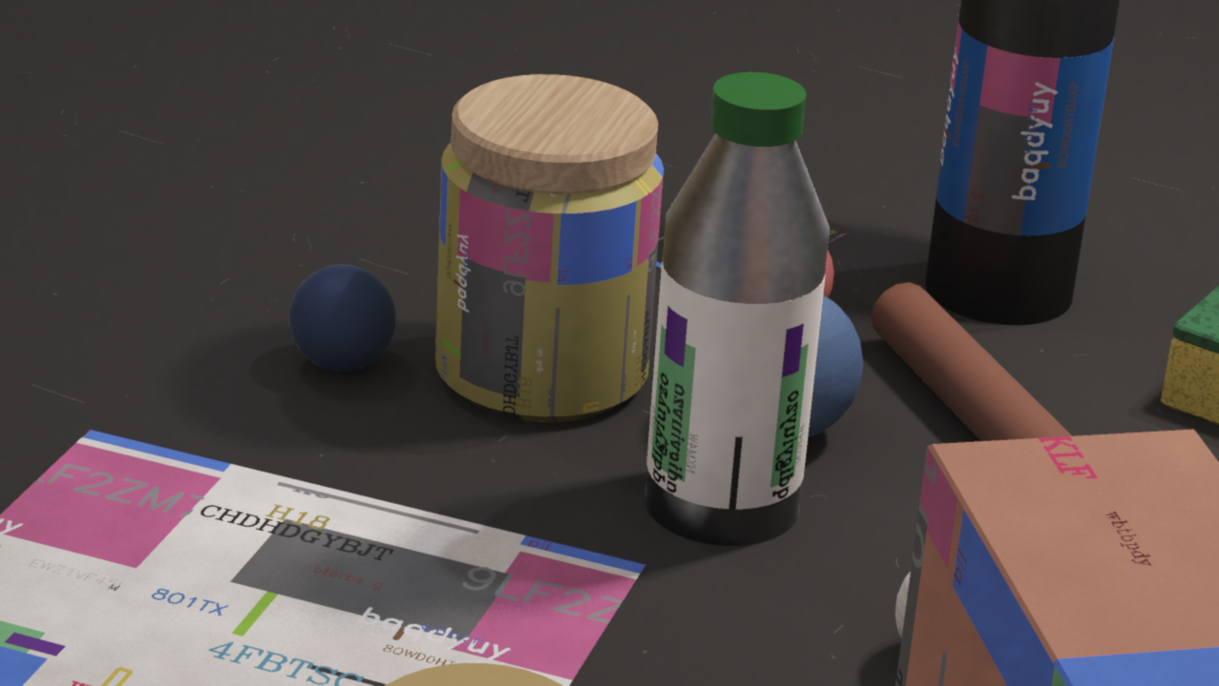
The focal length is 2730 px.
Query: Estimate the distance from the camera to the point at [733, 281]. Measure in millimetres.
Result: The point at [733, 281] sits about 885 mm away.
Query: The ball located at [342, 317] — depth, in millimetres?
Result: It's 998 mm away.
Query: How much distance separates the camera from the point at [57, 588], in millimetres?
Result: Maybe 888 mm.
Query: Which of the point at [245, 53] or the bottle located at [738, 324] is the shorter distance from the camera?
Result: The bottle located at [738, 324].
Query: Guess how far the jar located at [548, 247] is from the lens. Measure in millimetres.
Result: Estimated at 958 mm.
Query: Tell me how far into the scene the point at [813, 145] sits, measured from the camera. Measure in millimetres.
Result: I'd estimate 1227 mm.
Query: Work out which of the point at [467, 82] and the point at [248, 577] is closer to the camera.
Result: It's the point at [248, 577].
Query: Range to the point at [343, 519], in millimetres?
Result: The point at [343, 519] sits about 934 mm away.
